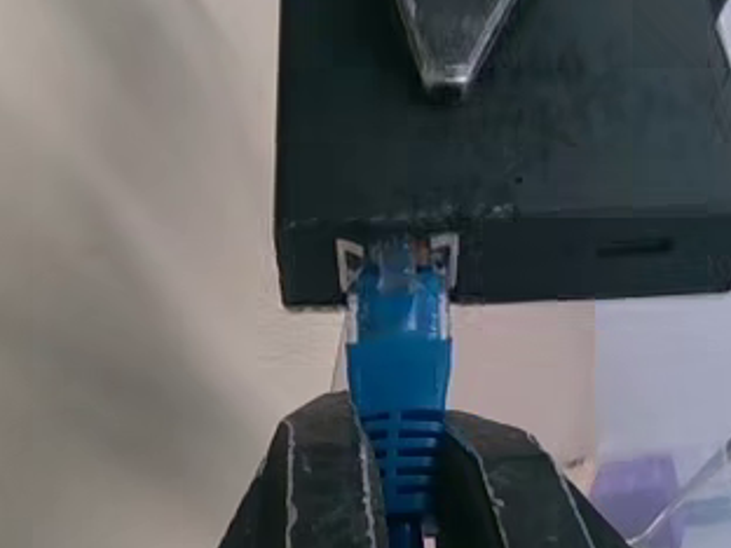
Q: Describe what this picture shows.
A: A gripper with dark fingers holds the connector of a network cable at a port in the edge of a black device, above a pale surface.
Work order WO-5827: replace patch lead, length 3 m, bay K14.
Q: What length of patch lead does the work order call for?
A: The work order calls for a patch lead 3 m long.
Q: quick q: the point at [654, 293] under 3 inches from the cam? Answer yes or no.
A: no
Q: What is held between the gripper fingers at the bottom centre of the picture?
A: A network cable connector
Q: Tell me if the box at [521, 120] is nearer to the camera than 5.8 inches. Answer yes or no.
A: yes
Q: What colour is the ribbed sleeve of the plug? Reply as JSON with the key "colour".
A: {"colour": "blue"}
